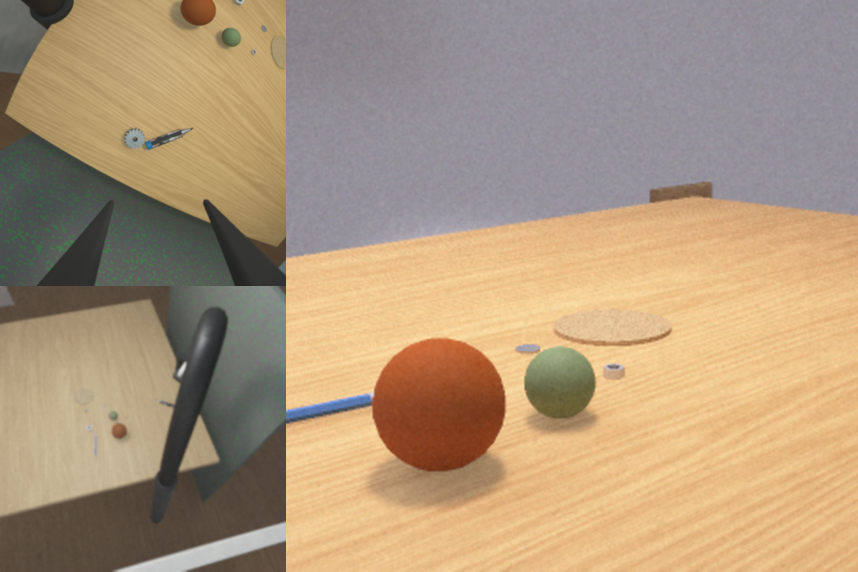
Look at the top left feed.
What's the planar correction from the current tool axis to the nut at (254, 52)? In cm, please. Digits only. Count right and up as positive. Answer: [+24.4, +19.5]
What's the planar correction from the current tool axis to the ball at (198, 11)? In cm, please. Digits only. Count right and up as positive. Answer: [+7.9, +23.4]
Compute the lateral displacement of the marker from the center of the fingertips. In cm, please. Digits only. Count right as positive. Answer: +2.8
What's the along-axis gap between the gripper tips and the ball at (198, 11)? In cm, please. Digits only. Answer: 18.6
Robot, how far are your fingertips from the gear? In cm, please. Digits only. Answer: 21.4
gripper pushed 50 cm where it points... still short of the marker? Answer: No
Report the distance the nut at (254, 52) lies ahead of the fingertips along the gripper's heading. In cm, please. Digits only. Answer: 27.1
